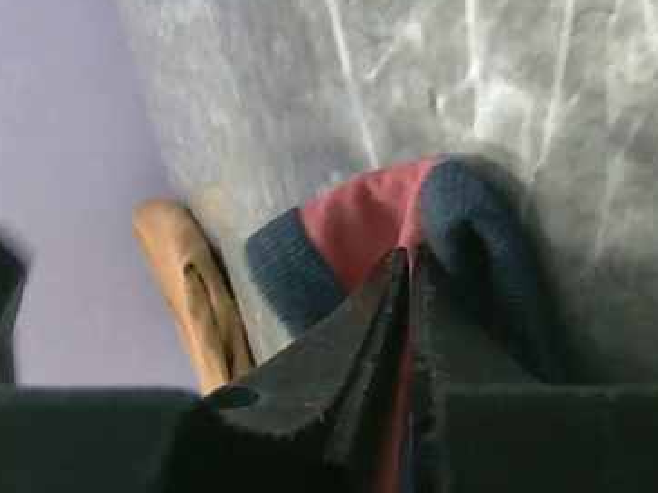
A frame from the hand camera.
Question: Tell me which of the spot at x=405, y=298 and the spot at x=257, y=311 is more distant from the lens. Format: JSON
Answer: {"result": "spot at x=257, y=311"}

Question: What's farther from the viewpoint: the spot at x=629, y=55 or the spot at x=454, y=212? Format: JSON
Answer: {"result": "spot at x=454, y=212"}

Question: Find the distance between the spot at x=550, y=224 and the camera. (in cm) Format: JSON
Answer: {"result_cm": 11.3}

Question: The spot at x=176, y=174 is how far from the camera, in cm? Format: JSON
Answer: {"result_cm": 56.9}

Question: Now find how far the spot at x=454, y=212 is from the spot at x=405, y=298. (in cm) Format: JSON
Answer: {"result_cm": 1.7}

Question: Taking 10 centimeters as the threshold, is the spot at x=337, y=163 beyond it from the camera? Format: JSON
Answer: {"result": true}

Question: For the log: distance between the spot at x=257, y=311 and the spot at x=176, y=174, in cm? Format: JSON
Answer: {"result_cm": 18.2}

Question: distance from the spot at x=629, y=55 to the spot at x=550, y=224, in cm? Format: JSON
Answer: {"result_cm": 3.7}

